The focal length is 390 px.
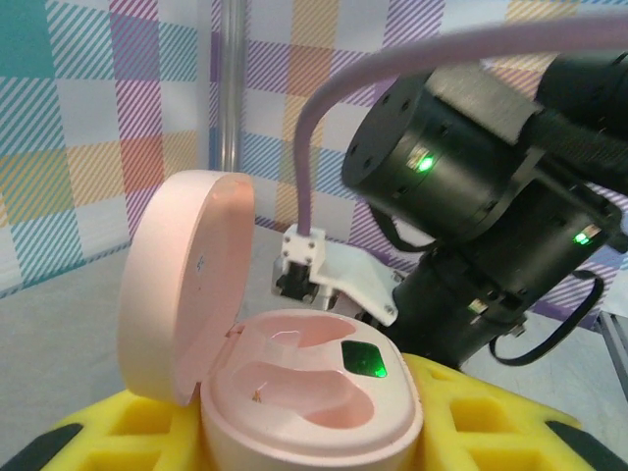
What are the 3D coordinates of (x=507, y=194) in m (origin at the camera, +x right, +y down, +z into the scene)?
(0.081, -0.017, 0.156)

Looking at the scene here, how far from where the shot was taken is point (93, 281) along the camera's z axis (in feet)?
1.74

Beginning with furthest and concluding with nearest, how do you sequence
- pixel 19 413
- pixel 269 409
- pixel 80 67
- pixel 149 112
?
pixel 149 112 → pixel 80 67 → pixel 19 413 → pixel 269 409

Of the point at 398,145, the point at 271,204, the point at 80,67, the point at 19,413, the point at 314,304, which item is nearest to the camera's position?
the point at 398,145

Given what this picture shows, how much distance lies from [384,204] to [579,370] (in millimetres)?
471

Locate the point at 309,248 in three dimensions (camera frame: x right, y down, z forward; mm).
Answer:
(1, 7, 212)

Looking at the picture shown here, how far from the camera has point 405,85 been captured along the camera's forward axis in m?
0.17

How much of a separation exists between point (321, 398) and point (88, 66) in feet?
1.99

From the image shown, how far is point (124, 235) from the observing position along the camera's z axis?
65.1 centimetres

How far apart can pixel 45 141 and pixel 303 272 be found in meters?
0.46

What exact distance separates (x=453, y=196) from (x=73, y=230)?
1.890ft

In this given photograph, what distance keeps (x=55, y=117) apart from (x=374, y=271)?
1.604ft

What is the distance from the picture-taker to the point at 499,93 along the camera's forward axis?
148mm

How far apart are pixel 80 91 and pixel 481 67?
1.799 ft

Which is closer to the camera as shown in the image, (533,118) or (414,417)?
(414,417)

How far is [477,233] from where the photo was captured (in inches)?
6.43

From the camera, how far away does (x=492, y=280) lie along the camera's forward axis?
18.1 centimetres

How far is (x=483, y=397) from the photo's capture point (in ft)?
0.22

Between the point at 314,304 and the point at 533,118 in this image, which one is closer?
the point at 533,118

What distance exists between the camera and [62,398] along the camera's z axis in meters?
0.35

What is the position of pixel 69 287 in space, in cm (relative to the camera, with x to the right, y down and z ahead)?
(-31.9, 6.8, 51.0)

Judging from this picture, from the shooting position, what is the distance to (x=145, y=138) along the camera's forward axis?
64.2 cm

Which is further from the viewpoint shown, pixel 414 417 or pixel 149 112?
pixel 149 112
